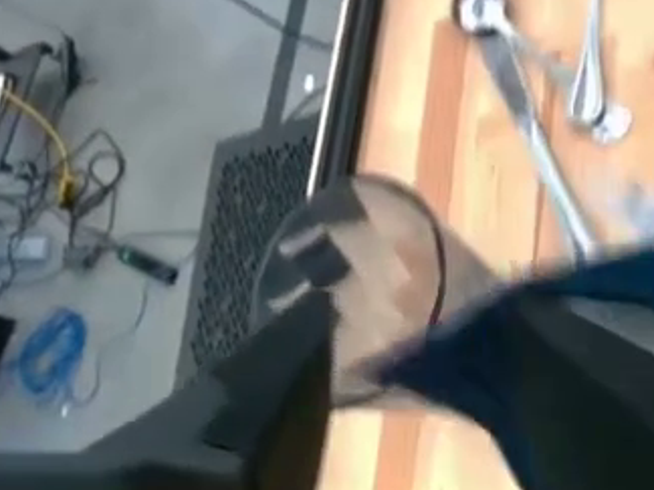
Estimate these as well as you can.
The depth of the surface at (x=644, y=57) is 35.8 cm.
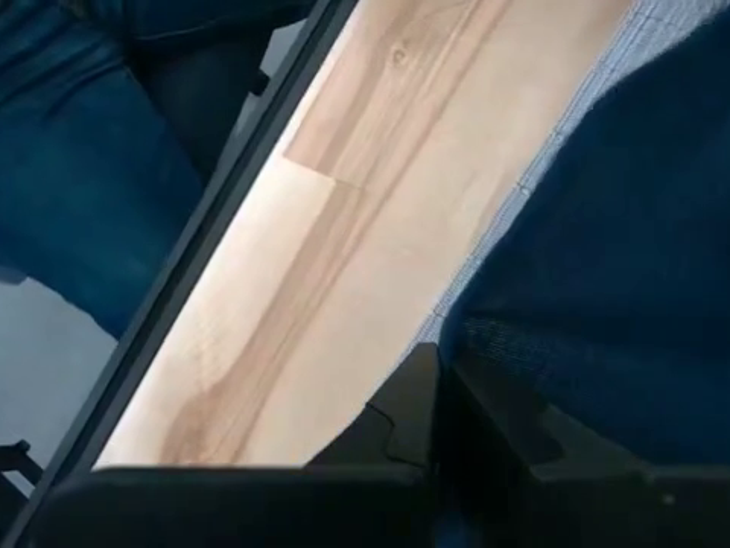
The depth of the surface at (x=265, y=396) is 19.0 cm.
